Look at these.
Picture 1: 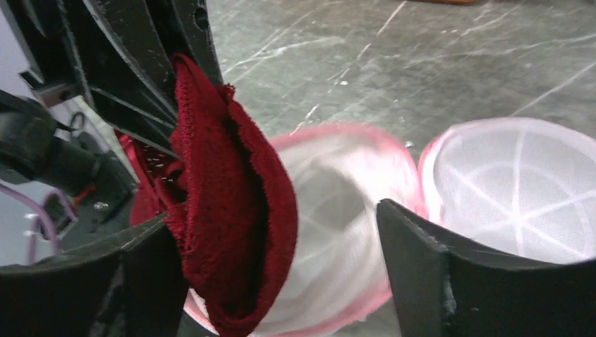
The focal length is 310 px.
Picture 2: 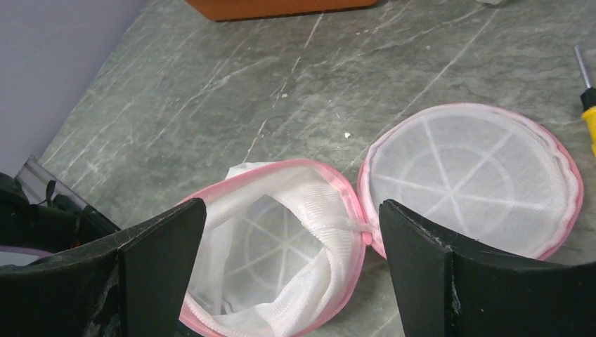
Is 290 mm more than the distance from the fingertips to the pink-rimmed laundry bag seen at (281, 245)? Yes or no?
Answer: yes
